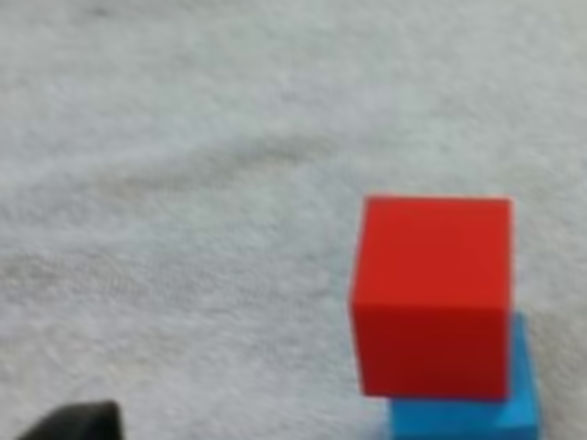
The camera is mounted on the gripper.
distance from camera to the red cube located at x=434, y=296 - 30 cm
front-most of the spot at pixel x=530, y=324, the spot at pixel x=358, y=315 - the spot at pixel x=358, y=315
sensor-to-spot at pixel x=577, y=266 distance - 40 cm
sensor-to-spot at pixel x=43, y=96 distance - 49 cm
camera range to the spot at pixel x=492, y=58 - 48 cm
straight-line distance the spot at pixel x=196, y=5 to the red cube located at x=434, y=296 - 25 cm
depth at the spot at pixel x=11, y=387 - 39 cm
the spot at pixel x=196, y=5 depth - 52 cm
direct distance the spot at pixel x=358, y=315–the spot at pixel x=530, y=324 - 10 cm
